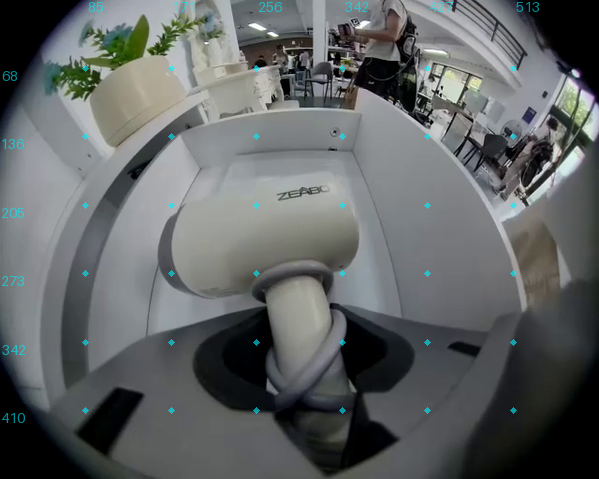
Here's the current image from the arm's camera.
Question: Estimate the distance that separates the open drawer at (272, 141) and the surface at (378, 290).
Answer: about 246 mm

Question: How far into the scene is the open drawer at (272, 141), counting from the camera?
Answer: about 196 mm

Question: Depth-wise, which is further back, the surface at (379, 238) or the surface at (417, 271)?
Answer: the surface at (379, 238)

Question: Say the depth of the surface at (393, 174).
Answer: about 117 mm

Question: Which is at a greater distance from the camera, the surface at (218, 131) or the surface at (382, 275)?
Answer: the surface at (218, 131)

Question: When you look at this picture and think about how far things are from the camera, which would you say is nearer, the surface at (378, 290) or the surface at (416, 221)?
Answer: the surface at (416, 221)

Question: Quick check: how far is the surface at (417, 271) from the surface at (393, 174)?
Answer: about 93 mm

